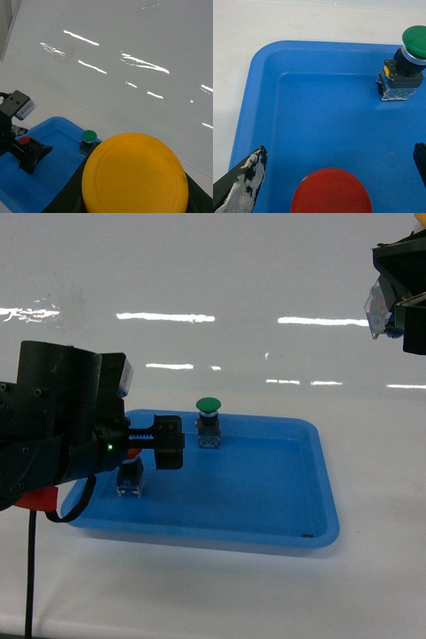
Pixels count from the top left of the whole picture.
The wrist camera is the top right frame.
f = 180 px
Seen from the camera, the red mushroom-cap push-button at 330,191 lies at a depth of 3.1 inches.
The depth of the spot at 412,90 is 7.3 inches.
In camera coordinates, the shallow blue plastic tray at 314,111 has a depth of 7.3 inches.
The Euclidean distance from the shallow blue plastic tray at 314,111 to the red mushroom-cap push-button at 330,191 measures 4.4 inches.
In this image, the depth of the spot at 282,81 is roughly 7.9 inches.
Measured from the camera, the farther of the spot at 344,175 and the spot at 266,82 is the spot at 266,82.
